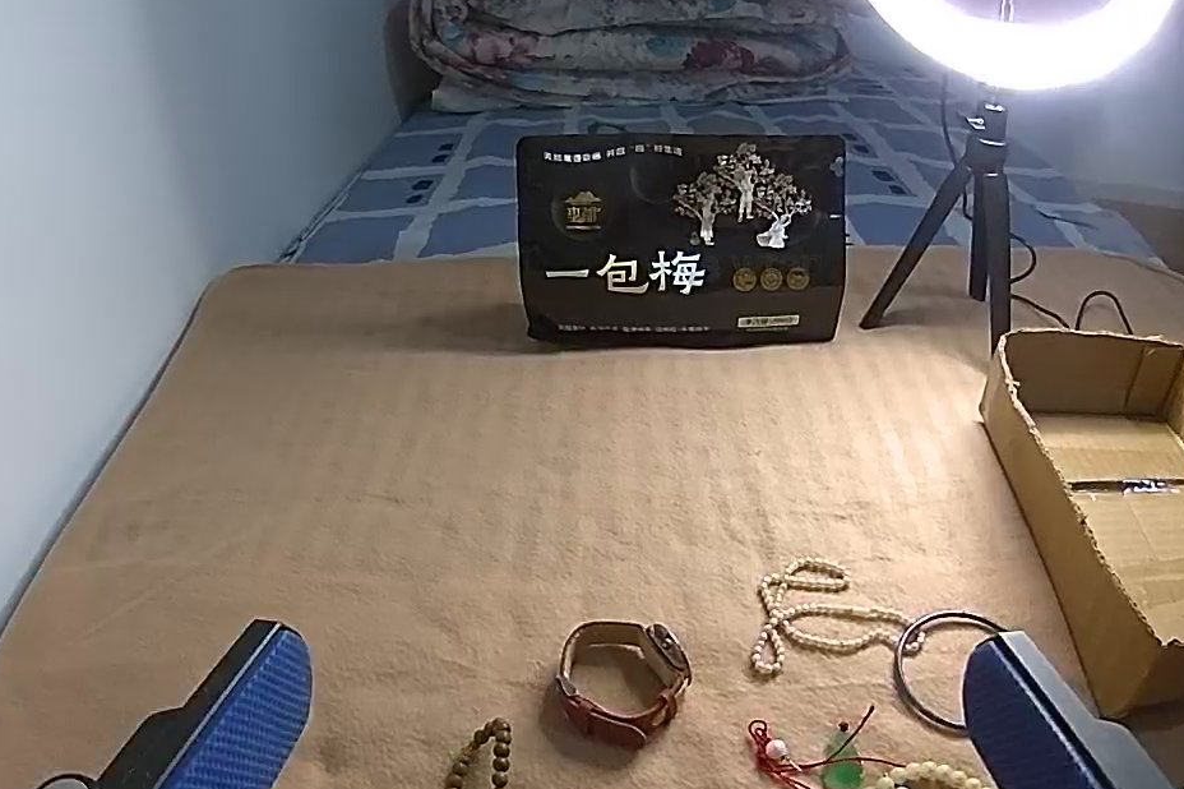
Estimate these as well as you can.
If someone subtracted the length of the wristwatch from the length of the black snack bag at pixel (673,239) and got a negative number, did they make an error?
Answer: yes
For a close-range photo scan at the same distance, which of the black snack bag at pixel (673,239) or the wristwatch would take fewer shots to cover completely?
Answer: the wristwatch
